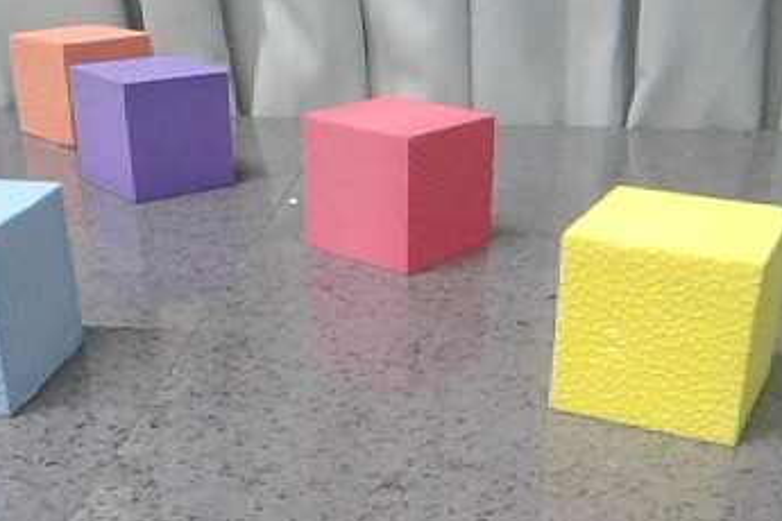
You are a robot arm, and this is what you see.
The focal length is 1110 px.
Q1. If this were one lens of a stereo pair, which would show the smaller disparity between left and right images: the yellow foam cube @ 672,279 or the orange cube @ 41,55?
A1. The orange cube

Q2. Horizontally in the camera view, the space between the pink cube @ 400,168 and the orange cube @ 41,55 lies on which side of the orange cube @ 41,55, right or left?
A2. Right

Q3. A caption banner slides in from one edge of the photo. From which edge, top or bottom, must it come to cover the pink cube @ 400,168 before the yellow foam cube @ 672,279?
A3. Top

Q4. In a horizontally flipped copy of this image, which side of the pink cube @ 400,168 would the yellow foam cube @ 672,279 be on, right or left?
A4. Left

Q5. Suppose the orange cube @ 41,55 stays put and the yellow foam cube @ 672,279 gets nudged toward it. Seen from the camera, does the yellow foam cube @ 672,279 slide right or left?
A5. Left

